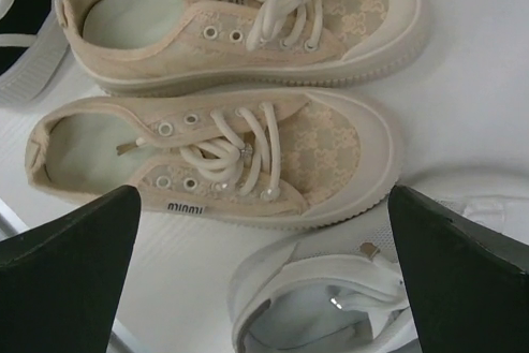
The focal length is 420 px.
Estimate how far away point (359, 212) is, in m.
0.28
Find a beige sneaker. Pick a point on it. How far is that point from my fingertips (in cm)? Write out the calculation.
Where the fingertips would meet: pixel (263, 198), depth ~ 14.9 cm
Beige sneaker: pixel (293, 158), depth ~ 26.4 cm
Forward = object depth - fingertip depth = 26.4 - 14.9 = 11.5 cm
Right of the fingertips ~ 1.6 cm
Down from the fingertips ~ -0.9 cm
Distance = sqrt(forward**2 + right**2 + down**2) = sqrt(11.5**2 + 1.6**2 + (-0.9)**2) = 11.6 cm
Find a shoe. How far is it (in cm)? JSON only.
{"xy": [318, 300], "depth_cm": 27.3}
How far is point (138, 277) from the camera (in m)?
0.31
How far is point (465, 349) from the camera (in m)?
0.09
